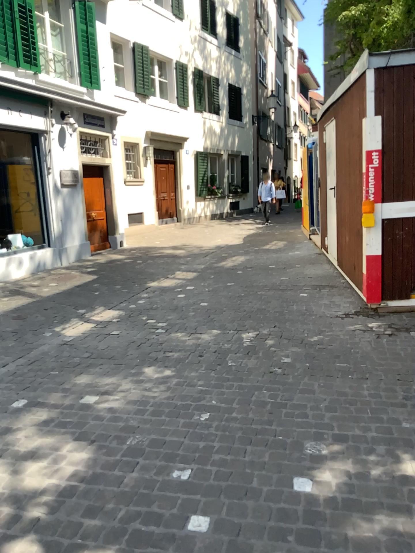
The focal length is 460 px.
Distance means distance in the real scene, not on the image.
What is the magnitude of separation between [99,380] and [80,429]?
0.72 meters

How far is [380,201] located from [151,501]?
351cm

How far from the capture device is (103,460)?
2.41 metres

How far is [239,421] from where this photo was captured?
2709 mm

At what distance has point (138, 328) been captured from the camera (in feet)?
15.2

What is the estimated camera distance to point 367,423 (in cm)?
258

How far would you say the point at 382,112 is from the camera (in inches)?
169

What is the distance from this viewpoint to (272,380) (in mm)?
3242

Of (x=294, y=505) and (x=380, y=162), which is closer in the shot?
(x=294, y=505)

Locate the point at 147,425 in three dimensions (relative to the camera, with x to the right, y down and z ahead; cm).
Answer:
(-36, 89, 273)

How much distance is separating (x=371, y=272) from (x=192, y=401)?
2.53m

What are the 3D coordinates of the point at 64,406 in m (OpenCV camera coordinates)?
(-0.95, 0.87, 3.06)

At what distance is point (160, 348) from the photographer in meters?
4.06

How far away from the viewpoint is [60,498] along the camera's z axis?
7.03ft

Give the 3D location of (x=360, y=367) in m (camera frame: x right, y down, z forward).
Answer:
(1.11, 0.67, 3.33)

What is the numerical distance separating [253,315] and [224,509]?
294cm

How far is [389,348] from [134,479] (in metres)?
2.32

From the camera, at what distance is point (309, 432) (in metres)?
2.54

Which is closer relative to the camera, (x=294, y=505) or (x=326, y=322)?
(x=294, y=505)

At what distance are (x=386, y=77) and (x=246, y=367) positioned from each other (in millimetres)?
2964
